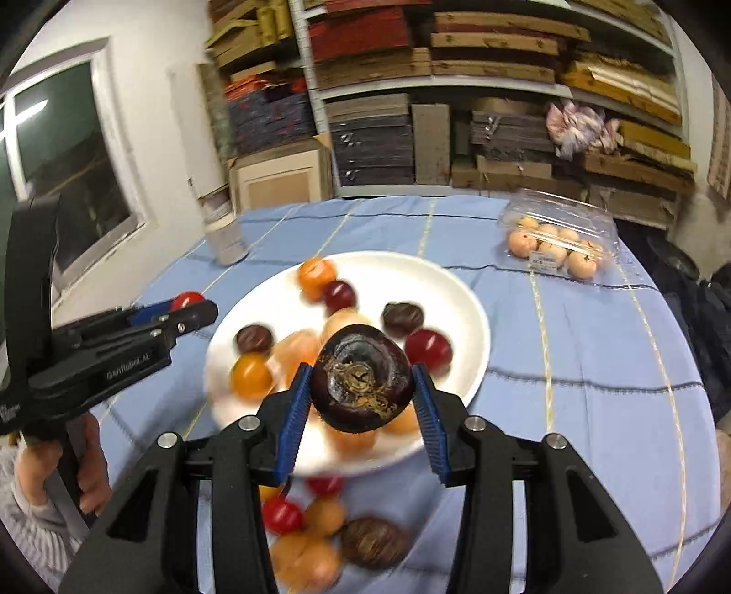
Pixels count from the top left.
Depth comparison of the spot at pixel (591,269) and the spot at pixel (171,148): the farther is the spot at pixel (171,148).
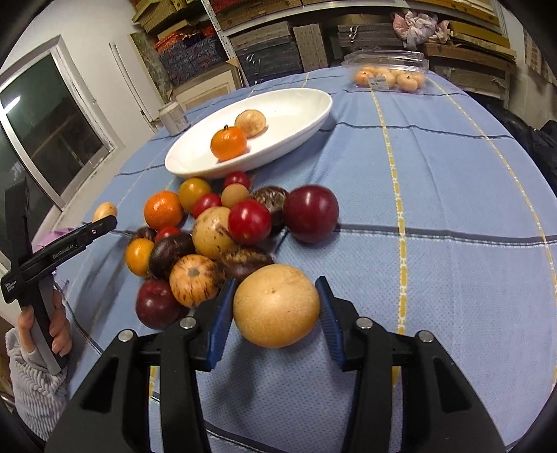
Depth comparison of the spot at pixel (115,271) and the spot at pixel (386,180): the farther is the spot at pixel (115,271).
